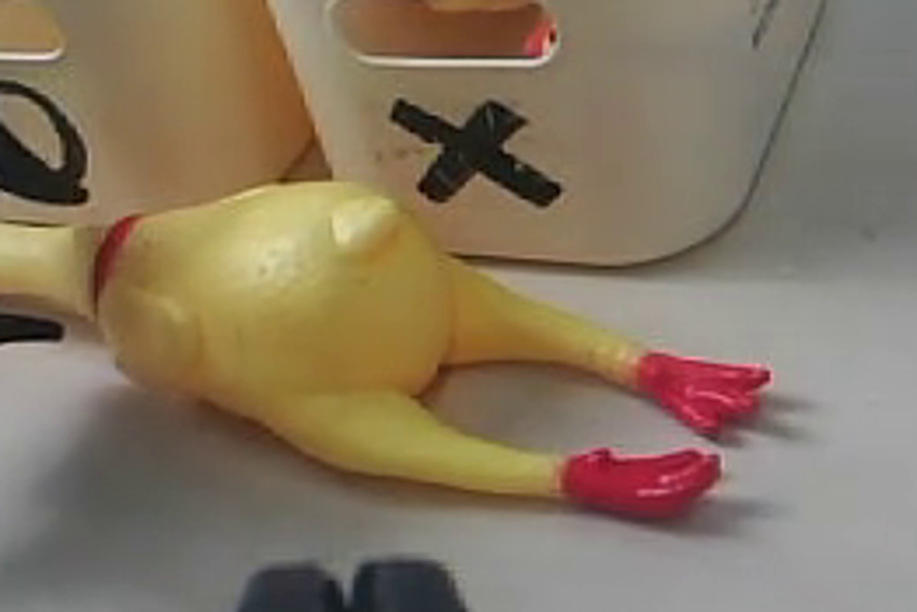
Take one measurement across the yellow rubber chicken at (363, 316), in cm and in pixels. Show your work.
Real span: about 8.3 cm
Edge pixels: (305, 454), (406, 216)
Span in the image = sqrt((406 - 305)^2 + (454 - 216)^2) = 259 px
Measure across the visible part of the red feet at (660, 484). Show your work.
Real span: about 4.4 cm
Edge pixels: (565, 488), (715, 483)
Span in the image = sqrt((715 - 565)^2 + (488 - 483)^2) = 150 px
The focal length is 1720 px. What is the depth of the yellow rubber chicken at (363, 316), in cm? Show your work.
Depth = focal length * real span / span in the image = 1720 * 8.3 / 259 = 55.1 cm
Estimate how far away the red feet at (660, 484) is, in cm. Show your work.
Depth = focal length * real span / span in the image = 1720 * 4.4 / 150 = 50.5 cm
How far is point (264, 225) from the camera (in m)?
0.554
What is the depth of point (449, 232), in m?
0.621
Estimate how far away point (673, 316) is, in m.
0.580
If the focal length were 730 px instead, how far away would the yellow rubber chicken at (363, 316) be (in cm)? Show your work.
Depth = focal length * real span / span in the image = 730 * 8.3 / 259 = 23.4 cm
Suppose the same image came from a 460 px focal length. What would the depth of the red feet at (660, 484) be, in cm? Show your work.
Depth = focal length * real span / span in the image = 460 * 4.4 / 150 = 13.5 cm
